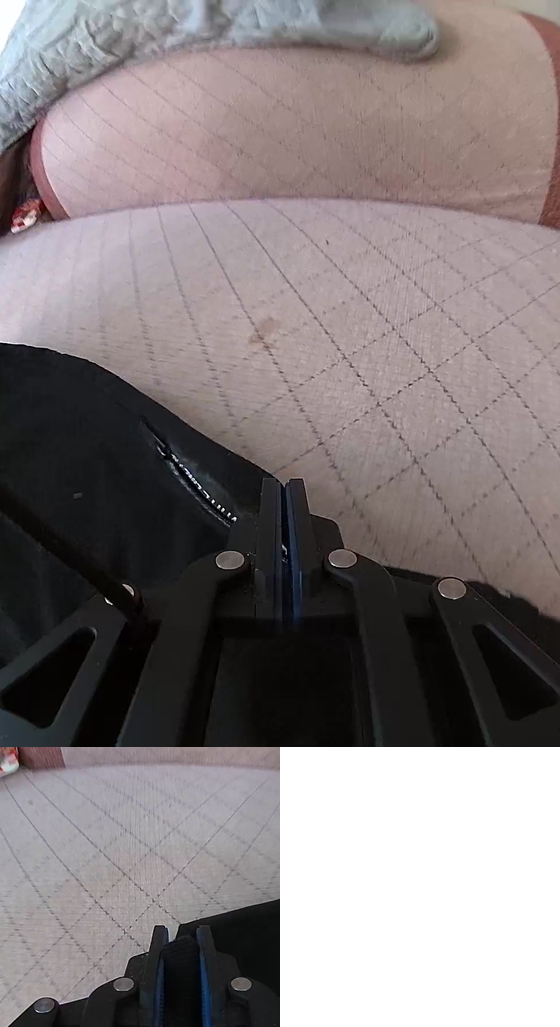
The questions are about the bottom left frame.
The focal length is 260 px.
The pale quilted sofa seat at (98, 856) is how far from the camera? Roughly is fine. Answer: Approximately 20 centimeters.
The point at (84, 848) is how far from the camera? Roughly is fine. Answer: Approximately 20 centimeters.
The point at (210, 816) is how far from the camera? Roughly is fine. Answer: Approximately 21 centimeters.
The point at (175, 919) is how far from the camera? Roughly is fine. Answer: Approximately 17 centimeters.
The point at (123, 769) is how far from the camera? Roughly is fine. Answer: Approximately 26 centimeters.
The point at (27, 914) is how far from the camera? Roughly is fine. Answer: Approximately 17 centimeters.
